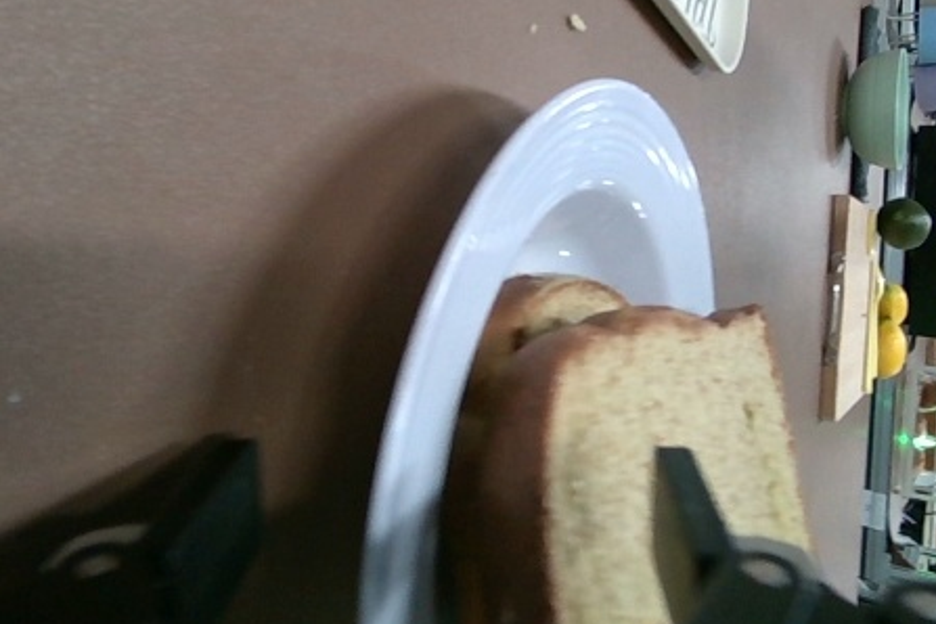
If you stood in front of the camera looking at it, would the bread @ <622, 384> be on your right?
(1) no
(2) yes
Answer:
1
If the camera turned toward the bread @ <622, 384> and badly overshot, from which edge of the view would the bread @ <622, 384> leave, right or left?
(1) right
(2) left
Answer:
2
